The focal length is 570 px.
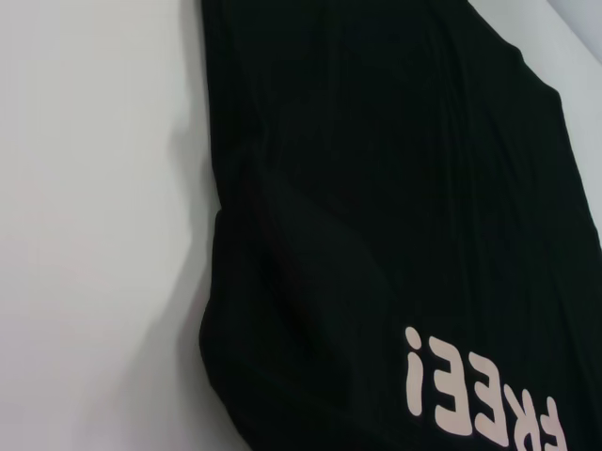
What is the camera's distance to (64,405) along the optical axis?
0.616 feet

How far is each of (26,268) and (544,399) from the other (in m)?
0.352

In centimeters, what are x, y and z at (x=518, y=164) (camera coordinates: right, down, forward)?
(21.6, -6.2, 55.8)

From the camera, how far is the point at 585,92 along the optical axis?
0.888 meters

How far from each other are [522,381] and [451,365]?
0.082 meters

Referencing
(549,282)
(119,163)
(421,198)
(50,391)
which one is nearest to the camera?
(50,391)

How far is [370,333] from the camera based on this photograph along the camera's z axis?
0.944 feet

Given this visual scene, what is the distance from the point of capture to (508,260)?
457mm

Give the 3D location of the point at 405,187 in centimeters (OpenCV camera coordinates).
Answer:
(7.7, -2.9, 39.5)

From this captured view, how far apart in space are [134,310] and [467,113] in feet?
1.291

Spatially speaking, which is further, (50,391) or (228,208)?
(228,208)

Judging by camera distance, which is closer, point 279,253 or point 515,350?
point 279,253

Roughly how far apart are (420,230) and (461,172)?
0.343 ft

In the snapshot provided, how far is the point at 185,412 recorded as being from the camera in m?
0.216

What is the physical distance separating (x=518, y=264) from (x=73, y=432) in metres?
0.380

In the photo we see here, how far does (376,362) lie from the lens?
0.952 feet

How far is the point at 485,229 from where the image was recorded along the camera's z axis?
0.452 meters

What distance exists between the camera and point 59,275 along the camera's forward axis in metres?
0.205

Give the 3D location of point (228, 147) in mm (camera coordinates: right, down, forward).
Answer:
(-32, -40, 278)

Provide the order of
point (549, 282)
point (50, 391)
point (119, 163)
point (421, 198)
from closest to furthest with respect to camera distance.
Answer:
point (50, 391)
point (119, 163)
point (421, 198)
point (549, 282)

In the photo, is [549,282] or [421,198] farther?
[549,282]

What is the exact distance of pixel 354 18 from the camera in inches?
17.47

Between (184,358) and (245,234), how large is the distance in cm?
6.1
